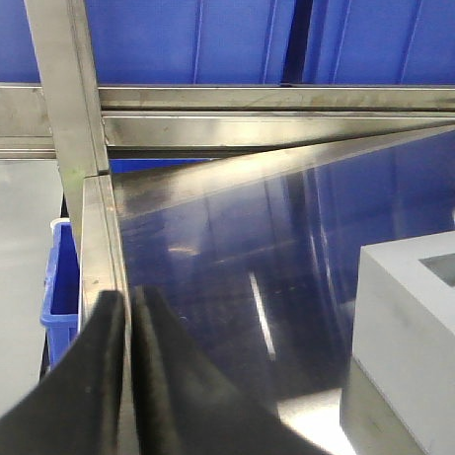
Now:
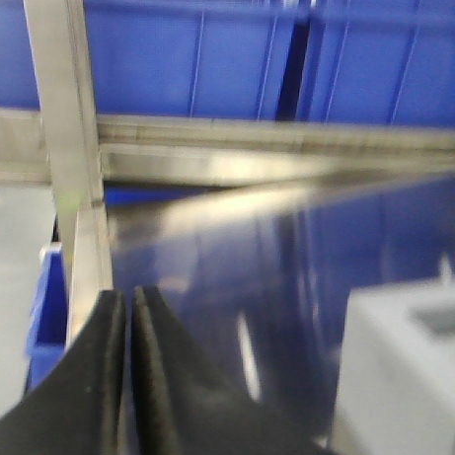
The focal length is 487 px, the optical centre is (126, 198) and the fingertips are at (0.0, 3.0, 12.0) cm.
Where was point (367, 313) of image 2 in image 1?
[379, 266]
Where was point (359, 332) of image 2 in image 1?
[372, 284]
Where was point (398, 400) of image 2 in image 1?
[414, 347]
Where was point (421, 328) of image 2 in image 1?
[436, 276]
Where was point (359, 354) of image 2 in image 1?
[373, 306]
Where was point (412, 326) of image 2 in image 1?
[427, 275]
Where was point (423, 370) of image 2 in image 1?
[440, 317]
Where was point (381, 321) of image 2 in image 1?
[394, 273]
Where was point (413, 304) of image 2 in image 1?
[427, 253]
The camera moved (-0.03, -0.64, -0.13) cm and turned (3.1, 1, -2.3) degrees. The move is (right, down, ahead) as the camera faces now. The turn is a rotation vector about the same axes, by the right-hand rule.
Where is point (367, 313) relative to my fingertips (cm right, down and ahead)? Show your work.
Match in image 1: (379, 266)
Lens distortion: small, but there's too little parallax to triangulate reliably
Depth ≈ 26.1 cm
Right of the camera = (x − centre x) × depth ÷ focal length = (367 − 126) × 26.1 ÷ 487 = 12.9 cm
Down from the camera = (y − centre y) × depth ÷ focal length = (313 − 198) × 26.1 ÷ 487 = 6.2 cm
Offset = (right, down, depth) − fingertips = (12.9, 6.2, 26.1) − (0.0, 3.0, 12.0) = (12.9, 3.2, 14.1) cm
Is that point where the fingertips would close? no
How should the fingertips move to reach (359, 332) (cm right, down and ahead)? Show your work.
Match in image 1: (372, 284)
Lens distortion: small, but there's too little parallax to triangulate reliably
Depth ≈ 27.0 cm
Right of the camera ≈ 12.8 cm
Down from the camera ≈ 7.3 cm
Offset = (right, down, depth) − fingertips = (12.8, 7.3, 27.0) − (0.0, 3.0, 12.0) = (12.8, 4.3, 15.0) cm
Is that point where the fingertips would close? no
